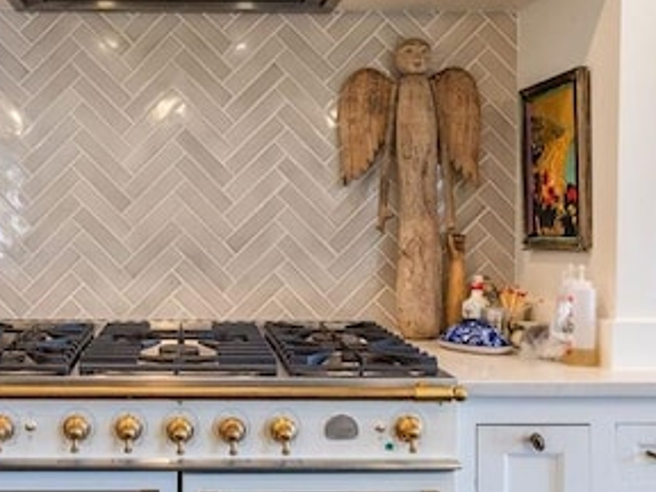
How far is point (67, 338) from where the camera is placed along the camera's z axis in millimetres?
2012

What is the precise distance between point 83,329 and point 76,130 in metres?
0.64

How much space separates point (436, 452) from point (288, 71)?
127 cm

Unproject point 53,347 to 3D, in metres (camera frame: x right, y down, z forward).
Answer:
(-0.68, 0.25, 1.88)

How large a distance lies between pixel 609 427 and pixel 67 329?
4.62ft

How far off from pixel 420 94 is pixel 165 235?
35.8 inches

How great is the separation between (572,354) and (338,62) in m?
1.10

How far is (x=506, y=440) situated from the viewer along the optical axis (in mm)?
1896

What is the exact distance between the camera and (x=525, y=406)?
1.90 meters

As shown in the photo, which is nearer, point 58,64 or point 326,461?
point 326,461

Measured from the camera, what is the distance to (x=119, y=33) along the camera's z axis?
2398 millimetres

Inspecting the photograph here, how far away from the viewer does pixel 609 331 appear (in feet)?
6.87

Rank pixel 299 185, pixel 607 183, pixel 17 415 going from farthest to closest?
pixel 299 185 → pixel 607 183 → pixel 17 415

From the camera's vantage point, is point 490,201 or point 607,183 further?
point 490,201

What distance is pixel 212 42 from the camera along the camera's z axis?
2451 millimetres

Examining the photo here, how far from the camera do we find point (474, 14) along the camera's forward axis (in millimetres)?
2610

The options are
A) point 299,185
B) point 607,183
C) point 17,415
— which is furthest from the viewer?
point 299,185

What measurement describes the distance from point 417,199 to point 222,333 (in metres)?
0.75

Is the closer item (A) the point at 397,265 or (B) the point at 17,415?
(B) the point at 17,415

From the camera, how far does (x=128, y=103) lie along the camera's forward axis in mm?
2408

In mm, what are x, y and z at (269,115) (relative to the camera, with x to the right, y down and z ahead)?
(-190, -416, 2491)

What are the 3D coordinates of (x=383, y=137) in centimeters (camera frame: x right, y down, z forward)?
(16, -34, 253)

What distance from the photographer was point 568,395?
6.23 feet
